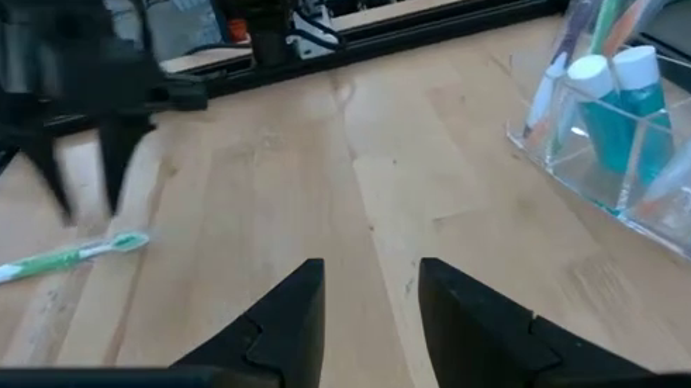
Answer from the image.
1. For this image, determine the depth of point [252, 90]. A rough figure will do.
58 cm
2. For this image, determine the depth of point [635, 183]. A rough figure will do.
30 cm
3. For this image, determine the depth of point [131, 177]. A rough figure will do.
47 cm
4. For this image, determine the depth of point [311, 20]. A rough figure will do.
59 cm
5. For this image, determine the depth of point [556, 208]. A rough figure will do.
33 cm
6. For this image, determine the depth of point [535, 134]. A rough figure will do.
37 cm
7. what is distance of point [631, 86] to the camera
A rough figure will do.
30 cm
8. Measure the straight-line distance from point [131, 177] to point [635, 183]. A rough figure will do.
45 cm
